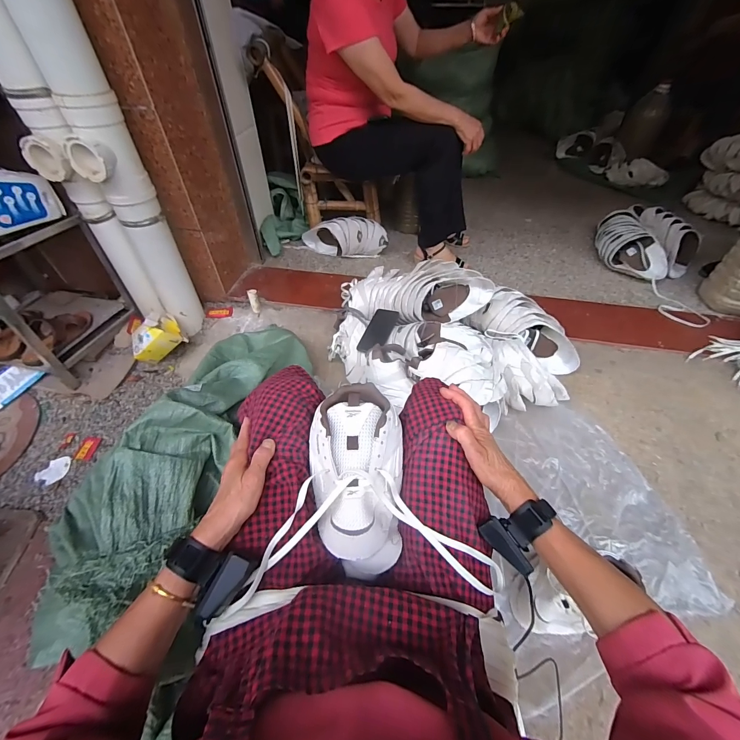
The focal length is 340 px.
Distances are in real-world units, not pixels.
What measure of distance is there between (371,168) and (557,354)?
3.092ft

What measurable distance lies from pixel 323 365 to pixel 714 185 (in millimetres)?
1947

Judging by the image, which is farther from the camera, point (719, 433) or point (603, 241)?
point (603, 241)

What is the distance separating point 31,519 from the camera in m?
0.78

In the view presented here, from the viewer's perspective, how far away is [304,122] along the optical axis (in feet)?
3.94

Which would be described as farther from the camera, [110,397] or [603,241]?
[603,241]

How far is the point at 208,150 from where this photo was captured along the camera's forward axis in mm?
1007

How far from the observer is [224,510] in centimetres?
39.7

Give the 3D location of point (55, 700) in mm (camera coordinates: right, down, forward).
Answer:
(-274, 288, 292)

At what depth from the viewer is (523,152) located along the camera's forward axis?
2.13 meters

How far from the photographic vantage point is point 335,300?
48.91 inches

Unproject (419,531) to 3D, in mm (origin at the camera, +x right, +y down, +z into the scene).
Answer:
(62, 201, 419)

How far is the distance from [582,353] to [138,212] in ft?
4.36

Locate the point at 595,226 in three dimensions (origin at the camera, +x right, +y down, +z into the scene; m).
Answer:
(1.014, -0.644, 1.512)

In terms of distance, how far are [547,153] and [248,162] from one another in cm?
188.9

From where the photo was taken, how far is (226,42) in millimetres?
1017

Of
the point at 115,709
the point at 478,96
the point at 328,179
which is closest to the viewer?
the point at 115,709

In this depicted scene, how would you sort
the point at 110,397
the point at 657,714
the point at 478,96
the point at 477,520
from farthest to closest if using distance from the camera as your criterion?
the point at 478,96, the point at 110,397, the point at 477,520, the point at 657,714

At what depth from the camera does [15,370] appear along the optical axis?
1.04m

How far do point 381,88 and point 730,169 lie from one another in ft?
5.22

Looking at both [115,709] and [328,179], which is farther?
[328,179]

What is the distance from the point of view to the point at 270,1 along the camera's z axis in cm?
169.5

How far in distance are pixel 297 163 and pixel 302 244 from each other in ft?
0.96
